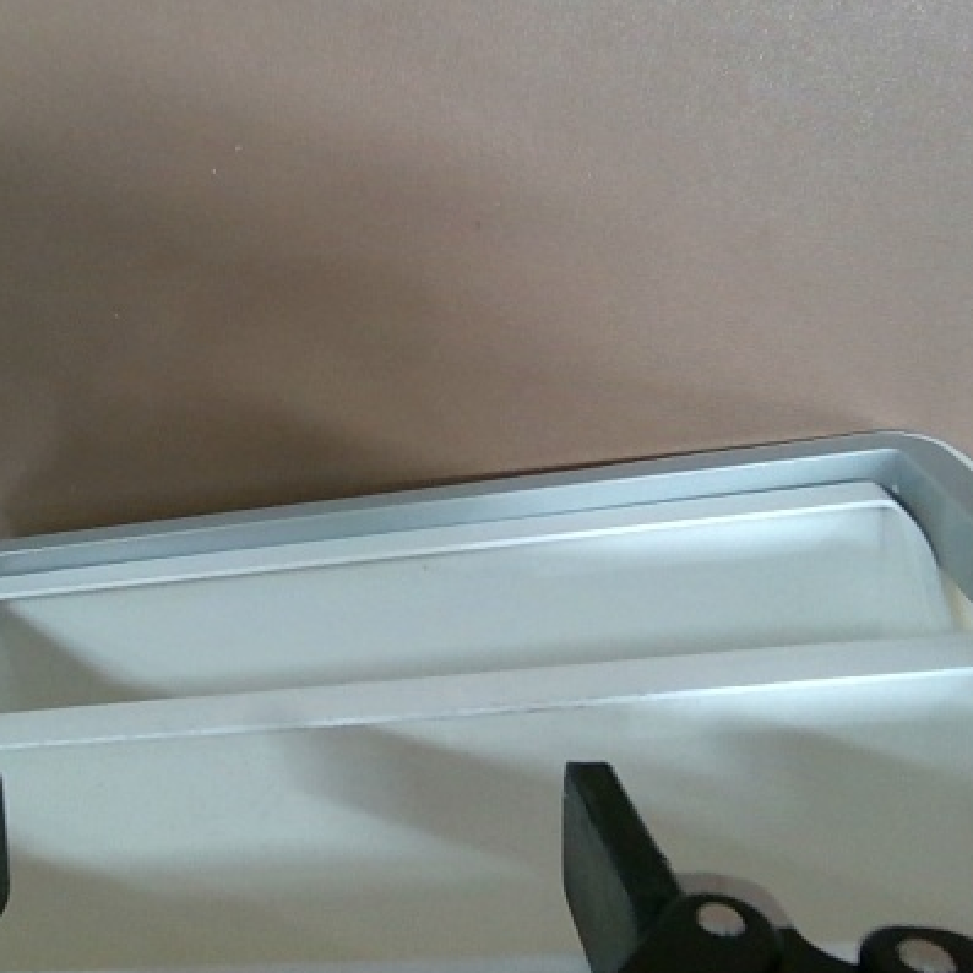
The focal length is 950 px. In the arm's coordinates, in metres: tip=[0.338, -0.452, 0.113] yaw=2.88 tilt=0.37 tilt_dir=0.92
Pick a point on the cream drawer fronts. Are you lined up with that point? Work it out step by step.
Cream drawer fronts: at (442, 729)
Spot straight below the gripper: (365, 504)
Offset right in the image ≈ 0.024 m
Offset up in the image ≈ -0.006 m
Image right, in the arm's axes = (cos(yaw), sin(yaw)) = (cos(2.88), sin(2.88)) = (-0.966, 0.259)
Image up, in the arm's axes = (-sin(yaw), cos(yaw)) = (-0.259, -0.966)
Move = offset right × image right + offset up × image up = 0.024 × (-0.966, 0.259) + (-0.006) × (-0.259, -0.966) = (-0.022, 0.012) m
Target = tip + move = (0.338, -0.452) + (-0.022, 0.012) = (0.316, -0.440) m
Distance to move = √((-0.022)² + 0.012²) = 0.025 m
Lined up (within 0.02 m)? 0.025 ≥ 0.02, so no
